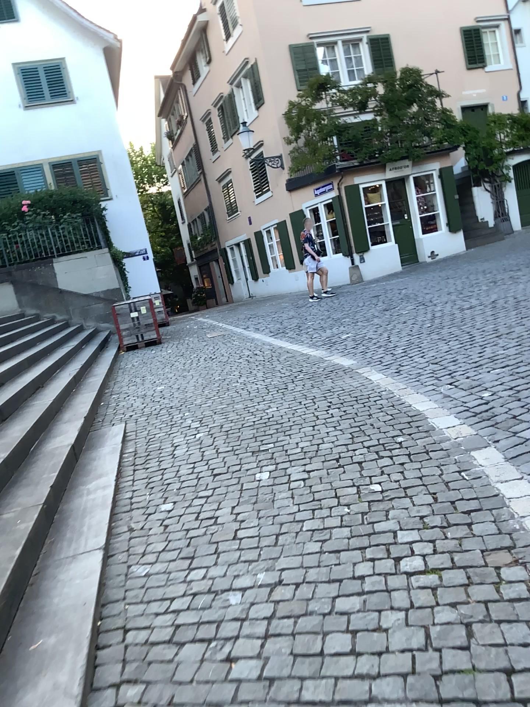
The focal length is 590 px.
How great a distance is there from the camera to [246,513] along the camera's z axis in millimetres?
3014

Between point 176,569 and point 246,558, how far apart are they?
0.31 m

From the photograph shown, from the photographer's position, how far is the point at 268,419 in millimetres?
4629

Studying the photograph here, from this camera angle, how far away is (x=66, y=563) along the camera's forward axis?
2744 millimetres

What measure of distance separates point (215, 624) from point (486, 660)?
3.06 ft

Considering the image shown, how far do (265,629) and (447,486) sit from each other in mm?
1263

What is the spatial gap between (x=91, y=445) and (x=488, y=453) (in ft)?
9.90

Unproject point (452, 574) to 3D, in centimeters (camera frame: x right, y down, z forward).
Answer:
(69, 84, 215)

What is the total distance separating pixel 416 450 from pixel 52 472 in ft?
7.67

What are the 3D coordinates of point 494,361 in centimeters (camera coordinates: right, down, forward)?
(189, 13, 482)

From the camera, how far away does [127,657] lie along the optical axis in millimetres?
2051

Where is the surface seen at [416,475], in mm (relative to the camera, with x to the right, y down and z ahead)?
(804, 678, 3076)

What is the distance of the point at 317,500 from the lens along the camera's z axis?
302 cm

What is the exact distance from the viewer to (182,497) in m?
3.40

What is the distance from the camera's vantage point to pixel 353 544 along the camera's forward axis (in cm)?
250

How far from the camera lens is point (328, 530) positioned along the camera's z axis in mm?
2666

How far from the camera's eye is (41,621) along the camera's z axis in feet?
7.48
